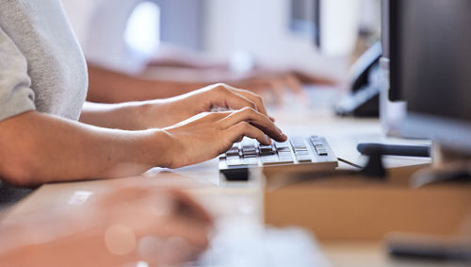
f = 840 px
Any idea how far the silver keyboard seen at x=277, y=157 is from the spot at pixel x=217, y=142, in centimetres?
Answer: 10
How far from the camera would you say the silver keyboard seen at x=277, y=157 is, in centimetres?
Answer: 125
Estimate the distance between the camera and the spot at pixel x=406, y=41. [centimetres]
Answer: 131
Compute the depth of the spot at pixel x=229, y=129 in camera coordinates. [centimetres]
Answer: 130
How far off is the spot at pixel x=15, y=125 from the spot at pixel x=229, y=129, in centimetres?
Answer: 33
distance camera the spot at pixel x=217, y=142
[centimetres]
Answer: 129
How far off is the spot at pixel x=15, y=125 from whoever took this picture, in centimetres?
Answer: 114
